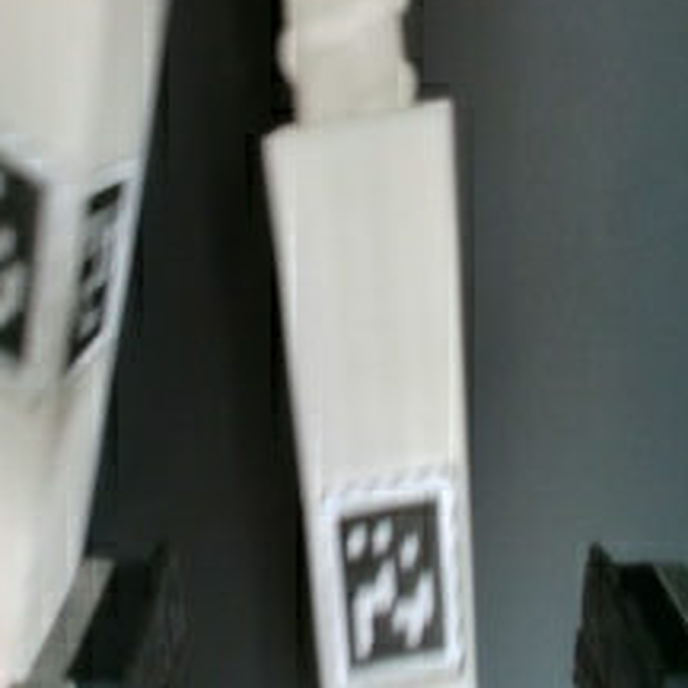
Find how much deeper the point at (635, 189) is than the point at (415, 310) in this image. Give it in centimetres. 3.3
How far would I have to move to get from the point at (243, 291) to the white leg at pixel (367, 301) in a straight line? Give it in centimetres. 4.4
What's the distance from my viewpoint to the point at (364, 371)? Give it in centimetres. 9.7
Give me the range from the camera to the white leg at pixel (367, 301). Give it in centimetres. 9.6
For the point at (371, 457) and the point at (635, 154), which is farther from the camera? point at (635, 154)
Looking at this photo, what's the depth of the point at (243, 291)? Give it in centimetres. 12.8
